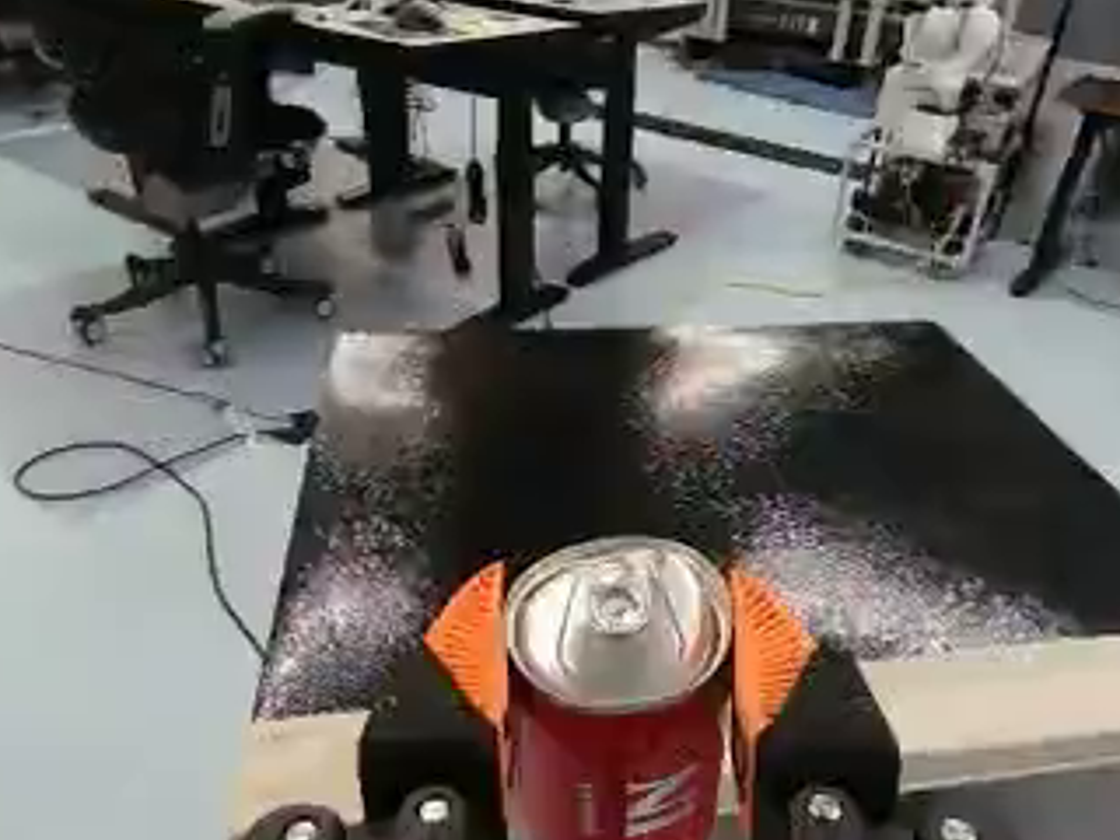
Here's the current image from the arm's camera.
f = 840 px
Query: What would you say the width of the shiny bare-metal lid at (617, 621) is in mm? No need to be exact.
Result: The shiny bare-metal lid at (617, 621) is roughly 47 mm across.
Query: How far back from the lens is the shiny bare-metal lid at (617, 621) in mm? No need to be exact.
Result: The distance between the lens and the shiny bare-metal lid at (617, 621) is 177 mm.
